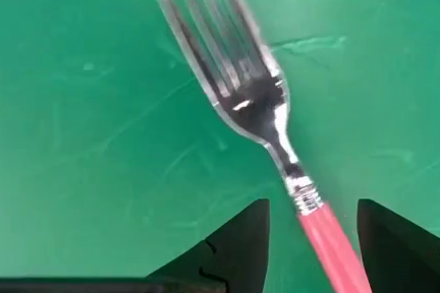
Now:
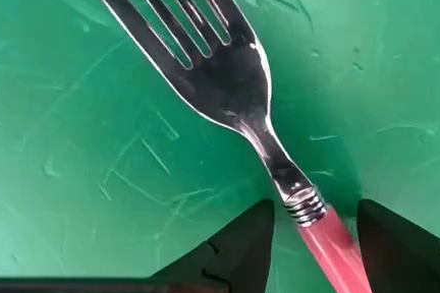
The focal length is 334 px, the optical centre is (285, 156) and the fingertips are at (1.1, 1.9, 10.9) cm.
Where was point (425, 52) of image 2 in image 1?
[404, 102]
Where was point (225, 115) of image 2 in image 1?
[252, 129]
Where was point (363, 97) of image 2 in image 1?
[360, 131]
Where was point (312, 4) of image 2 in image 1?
[333, 64]
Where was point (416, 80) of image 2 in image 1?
[398, 122]
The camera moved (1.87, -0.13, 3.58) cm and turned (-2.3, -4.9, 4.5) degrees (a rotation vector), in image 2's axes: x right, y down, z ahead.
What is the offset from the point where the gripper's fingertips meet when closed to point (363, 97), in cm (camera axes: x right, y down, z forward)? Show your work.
Same point in image 1: (360, 131)
Lens distortion: small
Corrected for the turn = (360, 131) rotated by (2.3, 4.9, -4.5) degrees = (388, 110)
Shift in x = 388 - 363 = 25 px
Pixels from centre = 388 - 285 = 103 px
Depth = (focal length * move right - pixels from centre * move ahead) / shift = (334 * 1.87 - 103 * 3.58) / 25 = (624.58 - 368.74) / 25 = 255.84 / 25 = 10.2 cm
Right of the camera = (x - centre x) * depth / focal length = (363 - 285) * 10.2 / 334 = 2.4 cm
Down from the camera = (y - centre y) * depth / focal length = (97 - 156) * 10.2 / 334 = -1.8 cm
From the fingertips = (right, down, depth) - fingertips = (2.4, -1.8, 10.2) - (1.1, 1.9, 10.9) = (1.3, -3.7, -0.7) cm
If I closed now, would that point be between the fingertips? no
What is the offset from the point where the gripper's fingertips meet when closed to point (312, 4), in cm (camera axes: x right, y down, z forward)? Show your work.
Same point in image 1: (333, 64)
Lens distortion: small
Corrected for the turn = (333, 64) rotated by (2.3, 4.9, -4.5) degrees = (355, 43)
Shift in x = 355 - 312 = 43 px
Pixels from centre = 355 - 285 = 70 px
Depth = (focal length * move right - pixels from centre * move ahead) / shift = (334 * 1.87 - 70 * 3.58) / 43 = (624.58 - 250.6) / 43 = 373.98 / 43 = 8.7 cm
Right of the camera = (x - centre x) * depth / focal length = (312 - 285) * 8.7 / 334 = 0.7 cm
Down from the camera = (y - centre y) * depth / focal length = (4 - 156) * 8.7 / 334 = -4.0 cm
From the fingertips = (right, down, depth) - fingertips = (0.7, -4.0, 8.7) - (1.1, 1.9, 10.9) = (-0.4, -5.9, -2.2) cm
If I closed now, would that point be between the fingertips? no
